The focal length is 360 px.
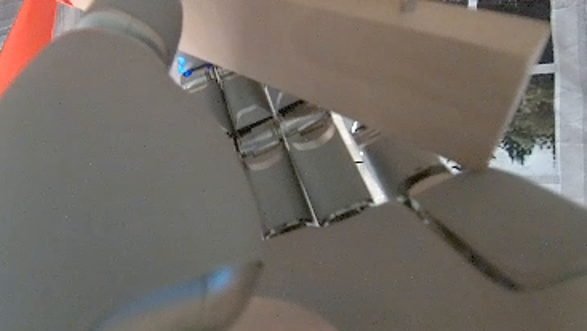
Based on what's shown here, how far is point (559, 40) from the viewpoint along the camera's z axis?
49.4cm

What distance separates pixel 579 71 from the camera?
1.607ft

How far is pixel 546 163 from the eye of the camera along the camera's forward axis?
1.625 feet

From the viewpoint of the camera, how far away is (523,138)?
0.499 metres

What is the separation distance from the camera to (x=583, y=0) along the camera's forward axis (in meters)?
0.491

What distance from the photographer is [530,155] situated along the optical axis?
19.61 inches

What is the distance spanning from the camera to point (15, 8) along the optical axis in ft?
2.113

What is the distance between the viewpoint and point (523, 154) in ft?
1.637

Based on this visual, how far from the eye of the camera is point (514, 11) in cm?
50.2
